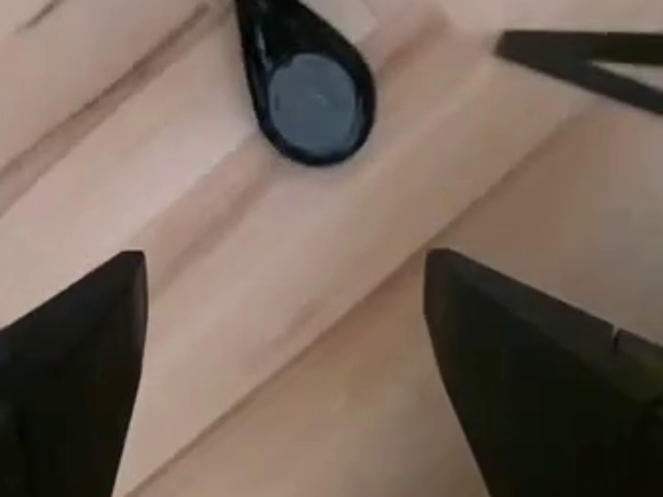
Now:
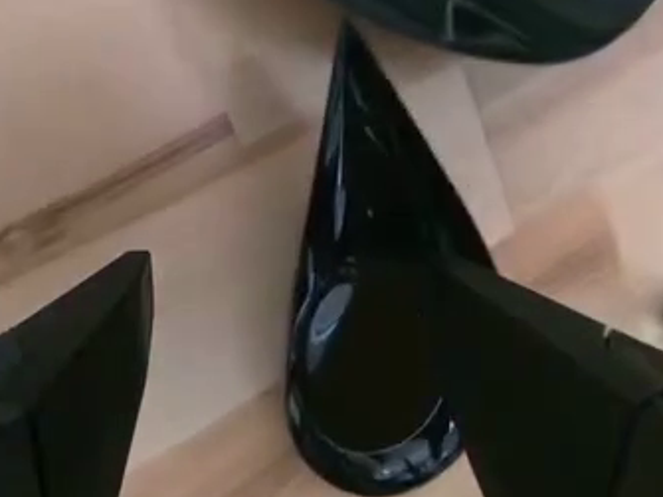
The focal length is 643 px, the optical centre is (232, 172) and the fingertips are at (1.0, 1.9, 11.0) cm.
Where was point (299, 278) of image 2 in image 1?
[248, 75]
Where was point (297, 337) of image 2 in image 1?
[258, 102]
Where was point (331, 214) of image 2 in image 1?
[255, 41]
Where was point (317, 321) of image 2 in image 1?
[272, 88]
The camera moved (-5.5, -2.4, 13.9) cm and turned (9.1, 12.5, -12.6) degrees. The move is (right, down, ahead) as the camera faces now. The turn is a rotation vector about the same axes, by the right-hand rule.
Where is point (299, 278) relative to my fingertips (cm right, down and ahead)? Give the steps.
Same point in image 1: (248, 75)
Lens distortion: small
Without the rotation = (248, 75) rotated by (-9.1, -12.5, 12.6) degrees = (117, 167)
Disparity in x = 117 − 299 = -182 px
Pixels from centre = 117 − 232 = -115 px
Depth = (focal length × move right − pixels from centre × move ahead) / disparity = (643 × (-5.5) − (-115) × 13.9) / (-182) = (-3536.5 − (-1598.5)) / (-182) = -1938 / (-182) = 10.6 cm
Right of the camera = (x − centre x) × depth / focal length = (299 − 232) × 10.6 / 643 = 1.1 cm
Down from the camera = (y − centre y) × depth / focal length = (278 − 172) × 10.6 / 643 = 1.7 cm
Offset = (right, down, depth) − fingertips = (1.1, 1.7, 10.6) − (1.0, 1.9, 11.0) = (0.1, -0.2, -0.4) cm
Between the fingers? yes
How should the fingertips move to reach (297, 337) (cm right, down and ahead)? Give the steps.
Same point in image 1: (258, 102)
Lens distortion: small
Without the rotation = (258, 102) rotated by (-9.1, -12.5, 12.6) degrees = (121, 196)
Disparity in x = 121 − 297 = -176 px
Pixels from centre = 121 − 232 = -111 px
Depth = (focal length × move right − pixels from centre × move ahead) / disparity = (643 × (-5.5) − (-111) × 13.9) / (-176) = (-3536.5 − (-1542.9)) / (-176) = -1993.6 / (-176) = 11.3 cm
Right of the camera = (x − centre x) × depth / focal length = (297 − 232) × 11.3 / 643 = 1.1 cm
Down from the camera = (y − centre y) × depth / focal length = (337 − 172) × 11.3 / 643 = 2.9 cm
Offset = (right, down, depth) − fingertips = (1.1, 2.9, 11.3) − (1.0, 1.9, 11.0) = (0.1, 1.0, 0.3) cm
Between the fingers? maybe
